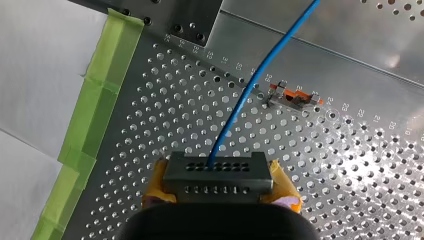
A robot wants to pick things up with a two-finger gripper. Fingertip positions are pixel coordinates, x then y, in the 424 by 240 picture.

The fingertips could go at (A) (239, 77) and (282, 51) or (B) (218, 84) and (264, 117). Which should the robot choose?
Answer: A

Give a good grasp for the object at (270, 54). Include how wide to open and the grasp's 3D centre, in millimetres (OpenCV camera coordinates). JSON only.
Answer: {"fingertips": [[268, 35], [291, 53]], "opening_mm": 28, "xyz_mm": [63, -80, 286]}

